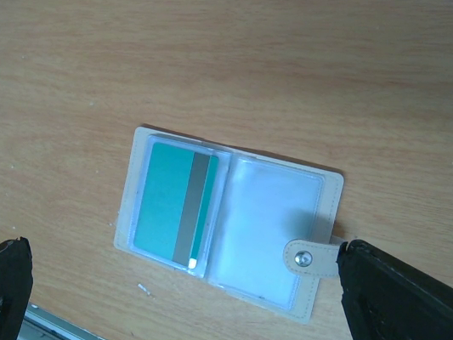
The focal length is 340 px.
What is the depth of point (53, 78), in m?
0.317
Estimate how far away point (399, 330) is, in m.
0.070
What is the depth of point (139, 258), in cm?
27.6
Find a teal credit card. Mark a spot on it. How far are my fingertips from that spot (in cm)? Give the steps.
Where the fingertips would meet: at (184, 258), depth ≈ 9.5 cm
Teal credit card: at (181, 173), depth ≈ 25.2 cm
Ahead = object depth - fingertip depth = 25.2 - 9.5 = 15.7 cm
Right of the fingertips ≈ -0.1 cm
Down from the fingertips ≈ -0.8 cm
Straight-line distance = sqrt(ahead^2 + right^2 + down^2) = sqrt(15.7^2 + (-0.1)^2 + (-0.8)^2) = 15.7 cm
